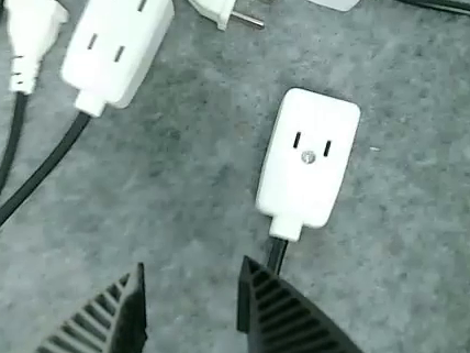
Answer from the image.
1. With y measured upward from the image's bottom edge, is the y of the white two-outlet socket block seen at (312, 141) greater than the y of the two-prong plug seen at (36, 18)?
no
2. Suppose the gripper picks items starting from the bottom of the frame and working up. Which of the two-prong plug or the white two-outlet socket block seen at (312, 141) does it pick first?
the white two-outlet socket block
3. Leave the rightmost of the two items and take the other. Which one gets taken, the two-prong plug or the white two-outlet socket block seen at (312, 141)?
the two-prong plug
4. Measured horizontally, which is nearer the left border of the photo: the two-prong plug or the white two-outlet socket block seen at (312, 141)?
the two-prong plug
